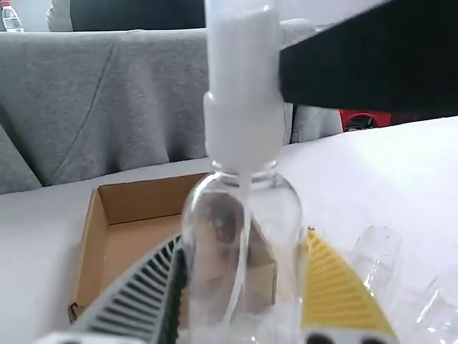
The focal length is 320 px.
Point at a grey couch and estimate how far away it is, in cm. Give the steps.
Position in the image: (93, 107)
Edges: (101, 32), (104, 174)
Size in the image = √((104 - 101)² + (174 - 32)²) = 142 px
Real size ≈ 19.2 cm
Distance from the camera = focal length · real size / size in the image = 320 · 19.2 / 142 = 43.3 cm
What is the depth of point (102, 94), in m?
0.39
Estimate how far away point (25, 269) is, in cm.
32.7
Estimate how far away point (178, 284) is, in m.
0.10
